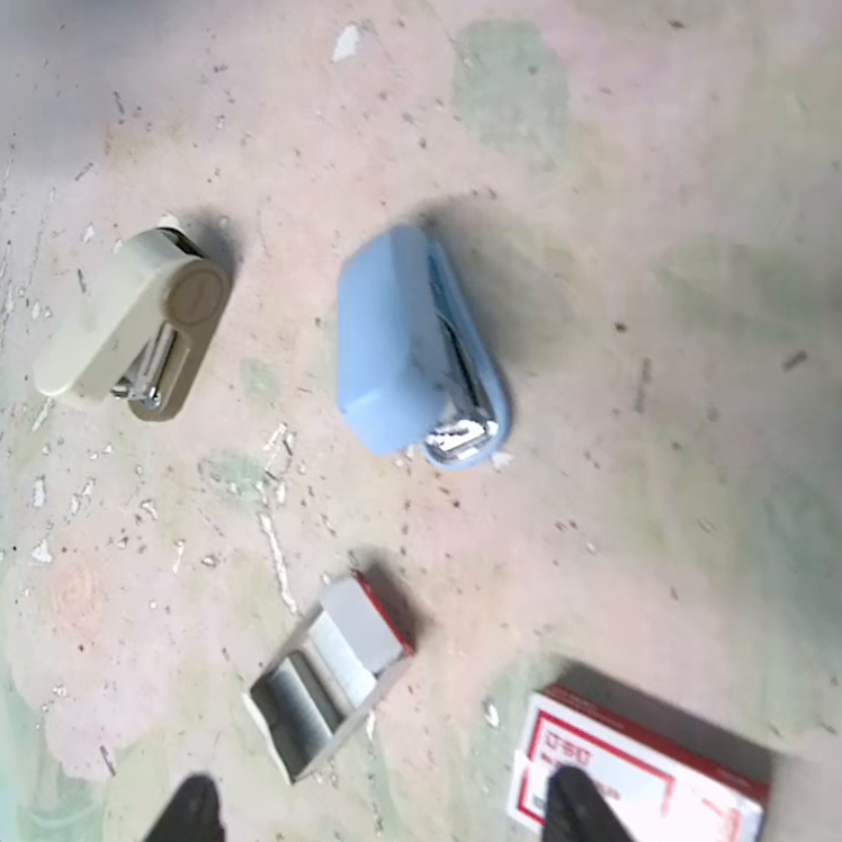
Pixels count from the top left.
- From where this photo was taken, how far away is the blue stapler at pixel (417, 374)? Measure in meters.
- Maybe 0.176 meters.
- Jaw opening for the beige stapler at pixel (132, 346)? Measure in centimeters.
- Roughly 4.5 centimeters.
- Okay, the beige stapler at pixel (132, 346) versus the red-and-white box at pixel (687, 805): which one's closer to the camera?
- The nearer one is the red-and-white box.
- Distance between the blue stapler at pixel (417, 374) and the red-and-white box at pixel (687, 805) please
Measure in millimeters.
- roughly 102 millimeters
